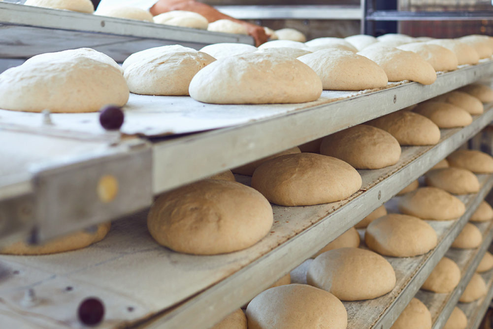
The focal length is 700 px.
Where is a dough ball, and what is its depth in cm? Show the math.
Position in the image: (256, 80)
Endpoints: (190, 82), (320, 80)
Apparent size = sqrt((320 - 190)^2 + (82 - 80)^2) = 130 px
Physical size ≈ 22.0 cm
Distance from the camera = focal length * physical size / apparent size = 700 * 22.0 / 130 = 118.5 cm
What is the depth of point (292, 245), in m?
1.138
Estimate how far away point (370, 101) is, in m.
1.327
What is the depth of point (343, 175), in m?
1.372
